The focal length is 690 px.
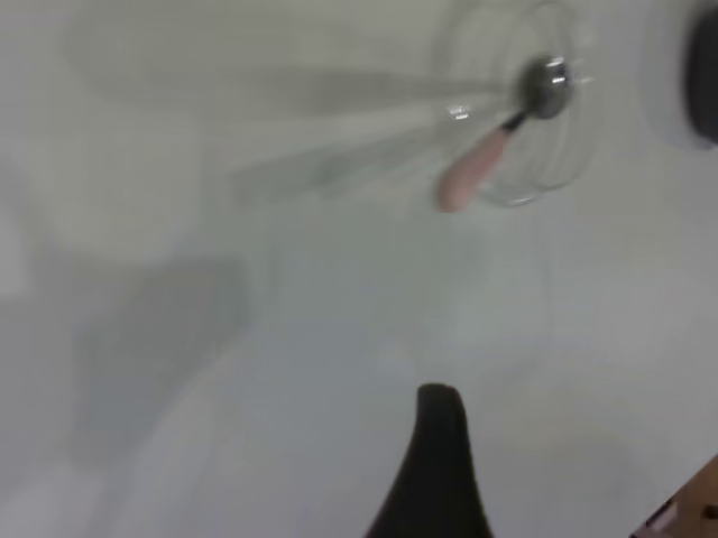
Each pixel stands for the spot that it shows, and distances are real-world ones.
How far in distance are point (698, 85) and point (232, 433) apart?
1.126ft

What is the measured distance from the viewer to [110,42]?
0.180m

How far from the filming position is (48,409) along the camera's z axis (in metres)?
0.179

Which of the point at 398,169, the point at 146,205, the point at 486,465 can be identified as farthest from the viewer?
the point at 486,465

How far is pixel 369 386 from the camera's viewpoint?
261mm

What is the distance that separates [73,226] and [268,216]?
0.200 feet

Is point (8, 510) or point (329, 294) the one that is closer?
point (8, 510)

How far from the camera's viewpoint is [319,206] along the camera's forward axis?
0.234 metres

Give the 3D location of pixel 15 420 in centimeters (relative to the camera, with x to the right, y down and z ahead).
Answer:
(-8.8, 3.6, 17.4)

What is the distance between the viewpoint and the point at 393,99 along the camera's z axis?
252mm

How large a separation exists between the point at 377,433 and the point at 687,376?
11.76 inches

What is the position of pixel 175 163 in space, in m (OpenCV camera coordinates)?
(-0.054, -0.032, 0.196)

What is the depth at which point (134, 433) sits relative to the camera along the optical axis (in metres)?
0.197

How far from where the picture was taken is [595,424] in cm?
39.1

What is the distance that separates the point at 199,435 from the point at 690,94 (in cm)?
35.5

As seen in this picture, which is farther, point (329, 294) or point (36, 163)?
point (329, 294)

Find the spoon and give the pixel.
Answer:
(477, 168)

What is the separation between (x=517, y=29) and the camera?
0.972ft
